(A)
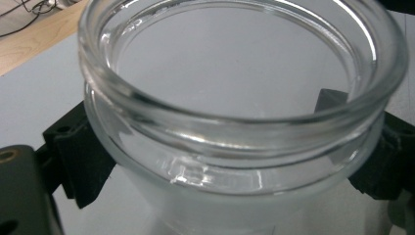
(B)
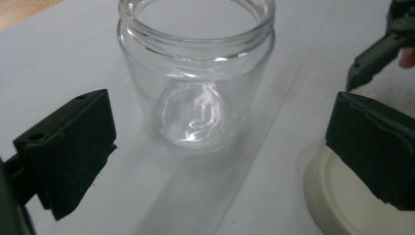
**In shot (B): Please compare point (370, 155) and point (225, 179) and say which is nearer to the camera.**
Point (370, 155)

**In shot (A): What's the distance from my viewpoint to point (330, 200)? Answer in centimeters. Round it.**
Approx. 16 cm

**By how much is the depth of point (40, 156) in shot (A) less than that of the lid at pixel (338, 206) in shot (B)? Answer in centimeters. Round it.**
7 cm

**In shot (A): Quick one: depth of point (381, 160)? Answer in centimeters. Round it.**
Approx. 7 cm

